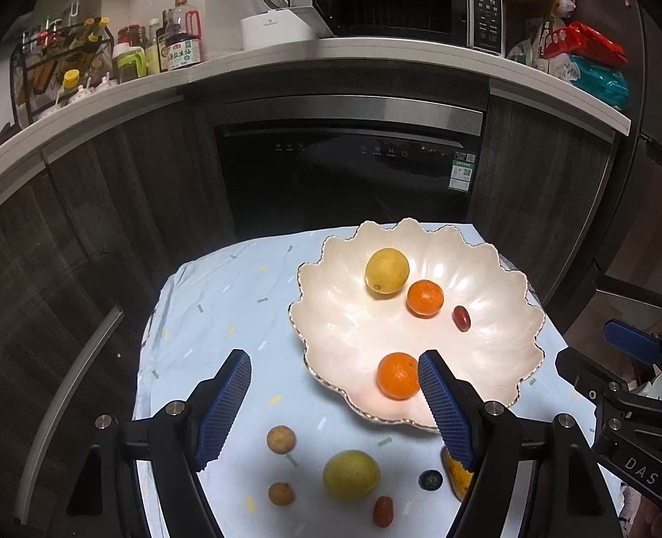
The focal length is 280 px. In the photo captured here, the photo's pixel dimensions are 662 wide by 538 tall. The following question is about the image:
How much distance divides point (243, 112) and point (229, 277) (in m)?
0.375

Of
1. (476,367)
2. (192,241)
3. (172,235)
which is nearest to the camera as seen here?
(476,367)

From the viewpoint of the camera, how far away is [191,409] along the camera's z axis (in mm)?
69

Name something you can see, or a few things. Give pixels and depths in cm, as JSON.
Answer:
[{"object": "small red-orange fruit", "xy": [383, 510], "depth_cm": 15.6}, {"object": "yellow lemon", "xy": [387, 271], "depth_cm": 32.0}, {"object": "pale blue patterned tabletop", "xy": [231, 300], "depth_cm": 35.6}]

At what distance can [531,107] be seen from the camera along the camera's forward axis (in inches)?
13.19

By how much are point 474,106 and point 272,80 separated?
0.388 meters

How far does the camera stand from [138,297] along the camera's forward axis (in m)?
0.475

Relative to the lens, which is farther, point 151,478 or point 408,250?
point 408,250

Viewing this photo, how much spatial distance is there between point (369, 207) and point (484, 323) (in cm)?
37.3

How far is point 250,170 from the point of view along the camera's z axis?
60.6 cm

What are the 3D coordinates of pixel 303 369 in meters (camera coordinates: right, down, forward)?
(-0.030, 0.108, 0.281)

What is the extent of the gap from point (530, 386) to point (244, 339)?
348mm

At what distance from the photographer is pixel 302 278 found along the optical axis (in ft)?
0.976

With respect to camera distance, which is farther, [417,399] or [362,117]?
[362,117]

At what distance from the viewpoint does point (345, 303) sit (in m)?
0.333

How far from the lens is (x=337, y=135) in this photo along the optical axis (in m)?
0.502

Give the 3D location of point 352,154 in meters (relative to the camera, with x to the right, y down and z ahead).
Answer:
(0.043, -0.233, 0.520)

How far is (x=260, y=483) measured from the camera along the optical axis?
0.186 metres
